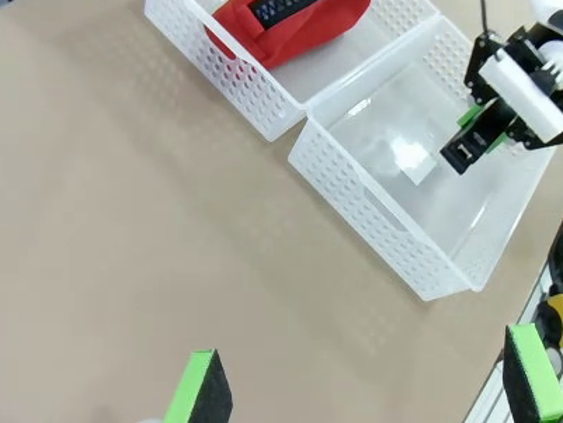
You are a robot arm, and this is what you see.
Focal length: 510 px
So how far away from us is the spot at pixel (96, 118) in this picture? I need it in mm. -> 423mm.
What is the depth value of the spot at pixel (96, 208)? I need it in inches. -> 15.4in.
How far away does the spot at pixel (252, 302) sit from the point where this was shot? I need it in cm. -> 40.8cm.
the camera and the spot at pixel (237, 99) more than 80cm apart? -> No.
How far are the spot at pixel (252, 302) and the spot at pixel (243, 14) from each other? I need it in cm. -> 24.8cm.
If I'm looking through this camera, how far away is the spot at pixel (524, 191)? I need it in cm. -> 50.6cm.
